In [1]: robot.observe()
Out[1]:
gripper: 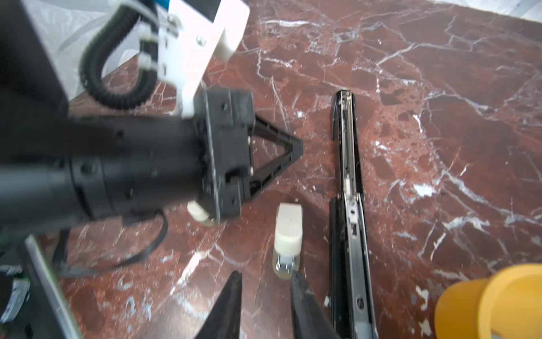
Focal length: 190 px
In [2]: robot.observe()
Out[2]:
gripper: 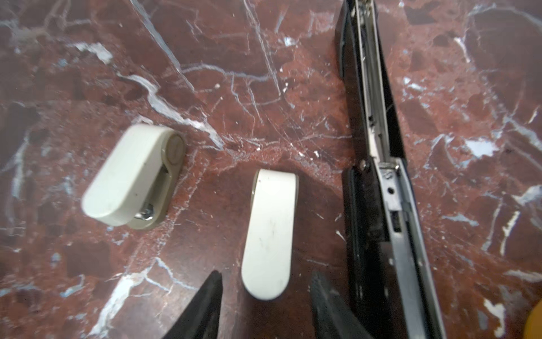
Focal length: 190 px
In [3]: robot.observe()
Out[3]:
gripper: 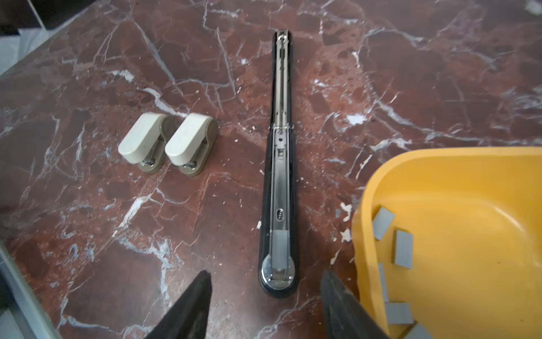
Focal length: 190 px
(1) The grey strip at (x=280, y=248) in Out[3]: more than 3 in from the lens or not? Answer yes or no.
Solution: yes
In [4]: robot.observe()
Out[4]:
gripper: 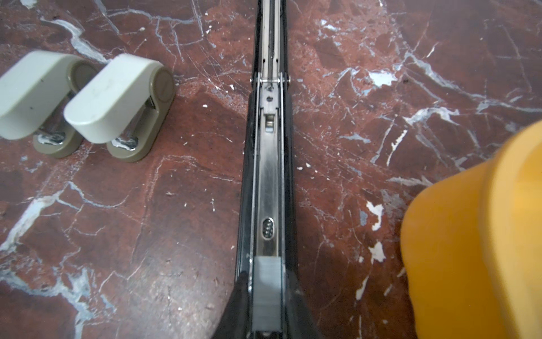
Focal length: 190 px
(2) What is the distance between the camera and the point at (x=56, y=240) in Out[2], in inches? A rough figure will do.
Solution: Relative to the camera, the point at (x=56, y=240) in Out[2] sits at a depth of 5 in.
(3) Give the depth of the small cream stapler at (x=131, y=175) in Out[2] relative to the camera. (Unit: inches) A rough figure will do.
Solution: The photo places the small cream stapler at (x=131, y=175) in Out[2] at a depth of 4 in.
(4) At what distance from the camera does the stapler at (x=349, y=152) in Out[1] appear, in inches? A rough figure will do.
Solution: The scene depth at the stapler at (x=349, y=152) in Out[1] is 8 in.
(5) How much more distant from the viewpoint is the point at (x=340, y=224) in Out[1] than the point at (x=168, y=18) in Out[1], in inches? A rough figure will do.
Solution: Behind the point at (x=168, y=18) in Out[1], at a greater camera distance, sits the point at (x=340, y=224) in Out[1], by 3 in.
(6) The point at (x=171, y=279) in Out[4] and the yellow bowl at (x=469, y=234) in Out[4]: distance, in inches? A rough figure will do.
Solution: The 3D distance between the point at (x=171, y=279) in Out[4] and the yellow bowl at (x=469, y=234) in Out[4] comes to 6 in.
